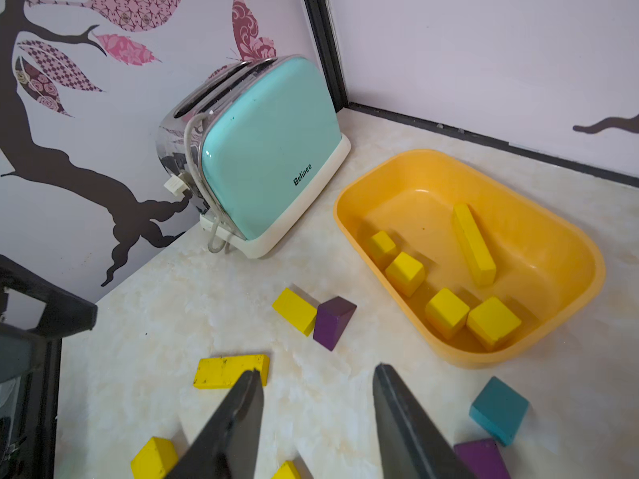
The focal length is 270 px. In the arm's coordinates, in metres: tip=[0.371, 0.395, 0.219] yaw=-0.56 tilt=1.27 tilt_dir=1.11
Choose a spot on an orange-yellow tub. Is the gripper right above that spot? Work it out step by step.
Orange-yellow tub: pixel (591, 270)
Going straight down, the gripper lands at: (389, 466)
Error right in the picture ≈ 0.191 m
Error up in the picture ≈ 0.106 m
Picture right, in the arm's axes = (cos(yaw), sin(yaw)) = (cos(-0.56), sin(-0.56)) = (0.847, -0.531)
Picture up, in the arm's axes = (-sin(yaw), cos(yaw)) = (0.531, 0.847)
Move = error right × picture right + error up × picture up = 0.191 × (0.847, -0.531) + 0.106 × (0.531, 0.847) = (0.218, -0.012) m
Target = tip + move = (0.371, 0.395) + (0.218, -0.012) = (0.589, 0.383) m
Length of the move = √(0.218² + (-0.012)²) = 0.218 m
Lined up (within 0.02 m)? 0.218 ≥ 0.02, so no
